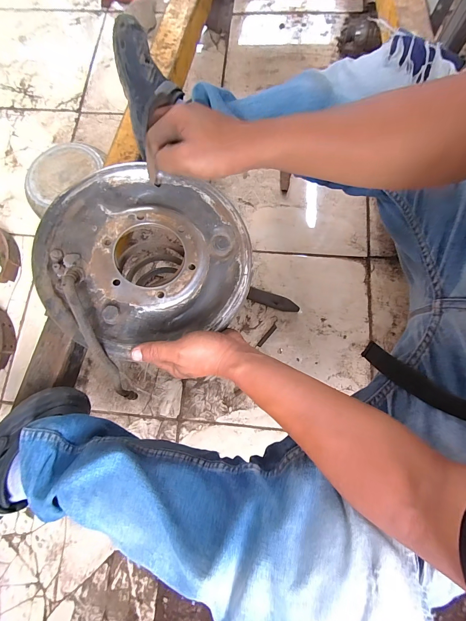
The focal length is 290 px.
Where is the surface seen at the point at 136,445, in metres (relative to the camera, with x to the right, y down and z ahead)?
(-0.129, 0.180, 0.388)

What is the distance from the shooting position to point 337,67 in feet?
1.37

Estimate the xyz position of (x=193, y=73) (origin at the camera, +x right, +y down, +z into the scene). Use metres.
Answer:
(-0.114, -0.686, 0.844)

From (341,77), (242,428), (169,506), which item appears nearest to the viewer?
(169,506)

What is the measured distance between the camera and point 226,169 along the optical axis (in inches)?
11.63

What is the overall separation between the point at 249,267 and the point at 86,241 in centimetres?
21.3

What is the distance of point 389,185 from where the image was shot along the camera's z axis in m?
0.30

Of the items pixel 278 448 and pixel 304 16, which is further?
pixel 304 16

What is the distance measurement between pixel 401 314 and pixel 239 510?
1.826 feet

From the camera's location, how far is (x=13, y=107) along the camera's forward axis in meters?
0.83

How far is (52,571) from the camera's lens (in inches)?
21.95

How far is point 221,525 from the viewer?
29.2cm

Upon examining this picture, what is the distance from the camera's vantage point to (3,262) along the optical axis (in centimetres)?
69.3

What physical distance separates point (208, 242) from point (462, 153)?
29.1 cm

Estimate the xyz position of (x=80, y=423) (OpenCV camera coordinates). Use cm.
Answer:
(-21.9, 16.2, 41.7)

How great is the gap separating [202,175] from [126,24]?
1.382 feet

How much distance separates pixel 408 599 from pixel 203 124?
0.45m

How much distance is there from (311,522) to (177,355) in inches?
8.06

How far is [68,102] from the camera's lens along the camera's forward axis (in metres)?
0.83

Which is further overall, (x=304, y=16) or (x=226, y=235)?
(x=304, y=16)

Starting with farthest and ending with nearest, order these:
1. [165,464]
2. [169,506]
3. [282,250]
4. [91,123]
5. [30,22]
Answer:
[30,22] → [91,123] → [282,250] → [165,464] → [169,506]

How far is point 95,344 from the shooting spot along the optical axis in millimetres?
324

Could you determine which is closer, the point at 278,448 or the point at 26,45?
the point at 278,448
